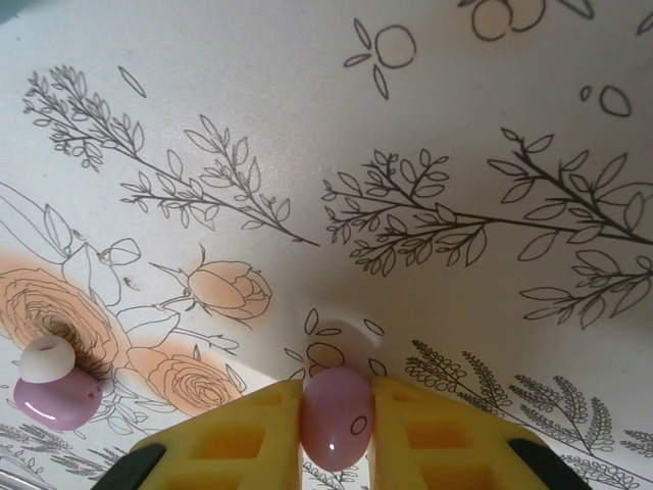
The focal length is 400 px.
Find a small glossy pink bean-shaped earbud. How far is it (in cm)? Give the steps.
Location: (59, 395)
Endpoints: (24, 350), (81, 425)
Apparent size = sqrt((81 - 24)^2 + (425 - 350)^2) = 94 px
Real size: about 2.6 cm
Depth = focal length * real size / apparent size = 400 * 2.6 / 94 = 11.1 cm
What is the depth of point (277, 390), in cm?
8.3
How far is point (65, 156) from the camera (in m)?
0.078
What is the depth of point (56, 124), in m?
0.074
